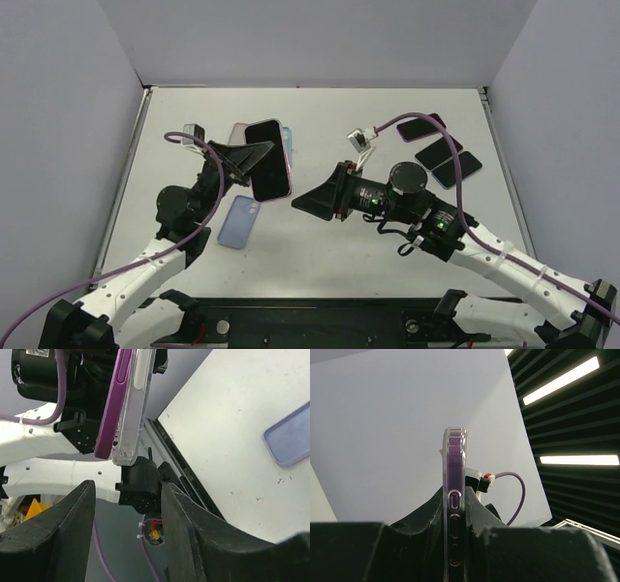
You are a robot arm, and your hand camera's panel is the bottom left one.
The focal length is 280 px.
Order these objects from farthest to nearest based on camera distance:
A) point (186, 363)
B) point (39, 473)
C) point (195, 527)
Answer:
1. point (186, 363)
2. point (39, 473)
3. point (195, 527)

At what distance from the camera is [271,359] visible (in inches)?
20.67

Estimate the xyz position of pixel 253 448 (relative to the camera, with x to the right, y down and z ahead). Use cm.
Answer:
(16.5, -2.9, 49.2)

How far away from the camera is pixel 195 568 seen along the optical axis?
7.3cm

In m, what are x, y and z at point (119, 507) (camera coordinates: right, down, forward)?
(-0.090, 0.105, 0.712)

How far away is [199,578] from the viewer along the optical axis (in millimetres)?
70

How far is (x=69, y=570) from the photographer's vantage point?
0.282ft

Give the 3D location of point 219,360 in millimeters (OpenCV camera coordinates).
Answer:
(143, -233, 631)

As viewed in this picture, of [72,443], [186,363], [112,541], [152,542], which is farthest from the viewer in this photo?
[186,363]

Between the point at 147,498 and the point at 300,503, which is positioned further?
the point at 147,498

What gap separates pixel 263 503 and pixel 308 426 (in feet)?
0.436

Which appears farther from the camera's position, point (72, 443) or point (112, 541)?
point (112, 541)

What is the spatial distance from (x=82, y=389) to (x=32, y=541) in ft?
0.800

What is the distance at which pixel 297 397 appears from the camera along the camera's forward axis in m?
0.462

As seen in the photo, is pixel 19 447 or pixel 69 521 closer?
pixel 69 521

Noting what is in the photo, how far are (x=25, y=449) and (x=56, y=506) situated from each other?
0.997 ft

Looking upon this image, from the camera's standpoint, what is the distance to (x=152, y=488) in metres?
0.490

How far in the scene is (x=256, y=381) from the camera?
53.4 cm

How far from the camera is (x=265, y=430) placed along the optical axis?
481 mm

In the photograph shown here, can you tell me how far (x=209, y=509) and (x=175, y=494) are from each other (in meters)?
0.409

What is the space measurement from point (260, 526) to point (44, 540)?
41.5cm

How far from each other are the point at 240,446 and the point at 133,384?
41.6 cm

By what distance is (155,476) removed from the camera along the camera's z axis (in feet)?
1.694
